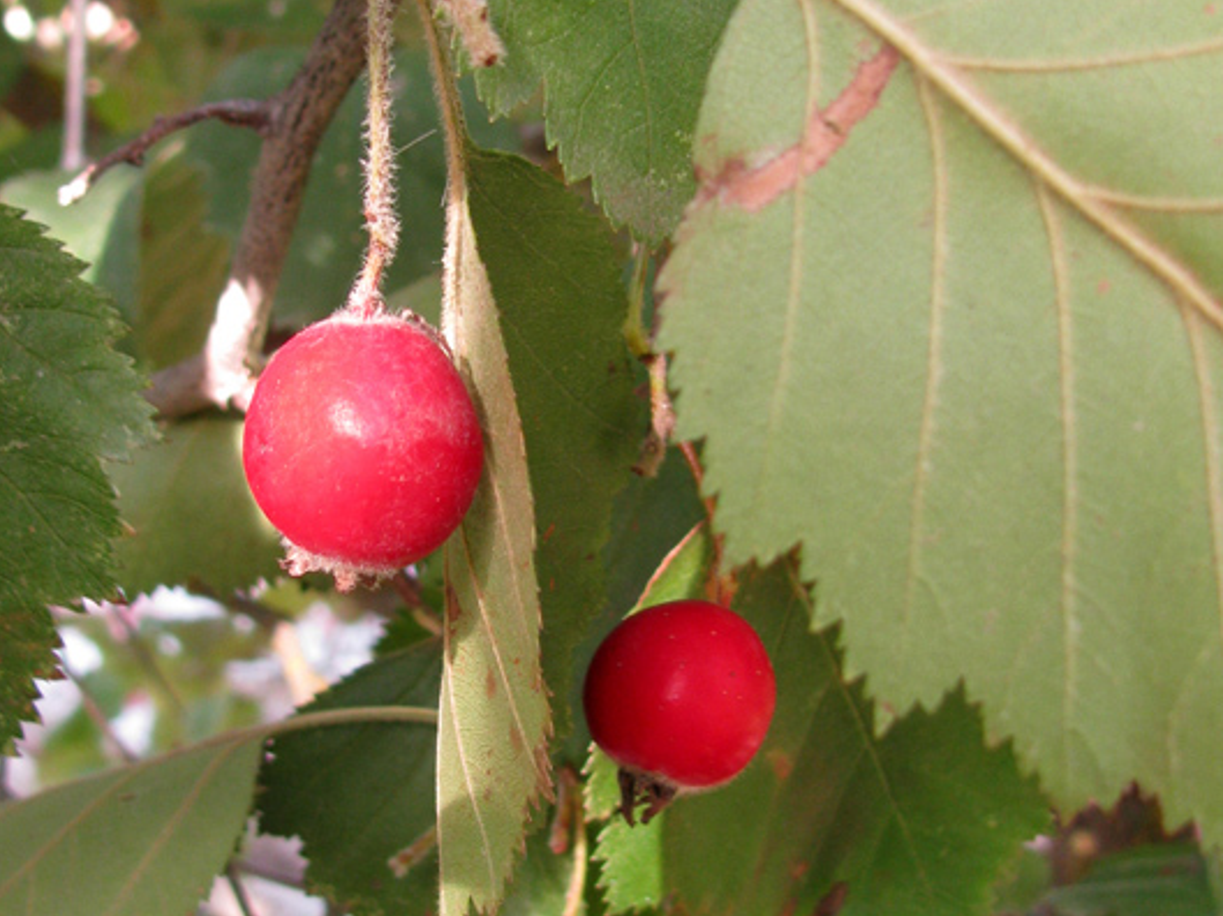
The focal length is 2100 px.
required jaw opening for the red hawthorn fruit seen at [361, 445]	1.7 cm
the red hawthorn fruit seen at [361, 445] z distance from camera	14.9 cm
